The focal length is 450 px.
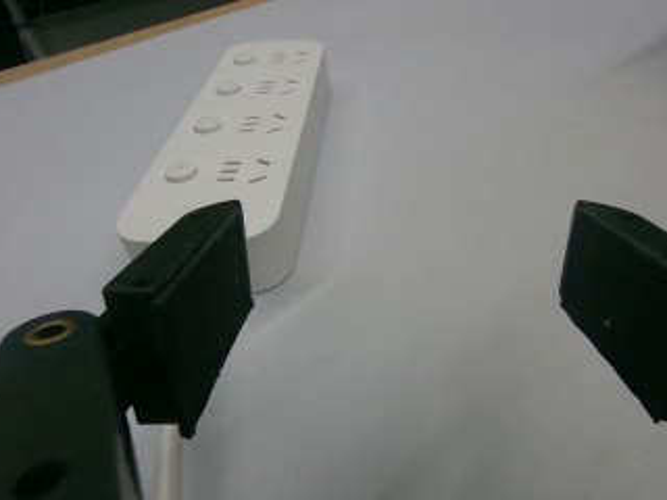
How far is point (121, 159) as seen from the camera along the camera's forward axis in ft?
0.955

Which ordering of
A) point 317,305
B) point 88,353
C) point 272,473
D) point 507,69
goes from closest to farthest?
point 88,353 < point 272,473 < point 317,305 < point 507,69

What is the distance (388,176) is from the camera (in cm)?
24.9

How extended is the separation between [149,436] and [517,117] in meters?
0.264

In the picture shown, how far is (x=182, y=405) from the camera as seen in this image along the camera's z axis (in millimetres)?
79

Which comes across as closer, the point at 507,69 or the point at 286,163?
the point at 286,163

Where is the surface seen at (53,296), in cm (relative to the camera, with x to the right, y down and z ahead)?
(-12.2, 2.1, 20.9)

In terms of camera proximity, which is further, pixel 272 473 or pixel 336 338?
pixel 336 338

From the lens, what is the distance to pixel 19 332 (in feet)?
0.246

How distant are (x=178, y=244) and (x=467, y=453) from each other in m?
0.107

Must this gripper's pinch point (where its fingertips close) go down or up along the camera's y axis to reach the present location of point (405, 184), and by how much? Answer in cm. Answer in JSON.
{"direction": "up", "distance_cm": 3.1}

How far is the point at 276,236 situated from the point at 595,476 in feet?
0.451

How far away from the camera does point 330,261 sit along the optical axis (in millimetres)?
207

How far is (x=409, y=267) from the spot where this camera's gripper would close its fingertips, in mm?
94

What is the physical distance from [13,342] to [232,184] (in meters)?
0.138

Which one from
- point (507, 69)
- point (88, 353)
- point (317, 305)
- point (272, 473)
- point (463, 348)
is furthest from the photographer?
point (507, 69)

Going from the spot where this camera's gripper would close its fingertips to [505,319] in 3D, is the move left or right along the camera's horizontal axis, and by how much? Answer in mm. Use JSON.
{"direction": "right", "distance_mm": 53}

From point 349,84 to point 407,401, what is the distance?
0.258 m

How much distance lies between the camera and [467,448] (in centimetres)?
13.8

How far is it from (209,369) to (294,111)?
0.612 feet

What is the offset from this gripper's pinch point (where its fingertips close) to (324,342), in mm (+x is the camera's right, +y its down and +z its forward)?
(-18, 40, 68)

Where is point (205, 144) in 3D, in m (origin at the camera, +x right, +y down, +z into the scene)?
(-0.063, -0.052, 0.231)

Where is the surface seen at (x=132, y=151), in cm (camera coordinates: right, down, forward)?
(-12.6, -6.3, 29.9)

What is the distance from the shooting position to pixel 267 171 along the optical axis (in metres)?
0.209

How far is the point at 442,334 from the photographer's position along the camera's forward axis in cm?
17.0

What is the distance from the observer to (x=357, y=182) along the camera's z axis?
24.8 cm
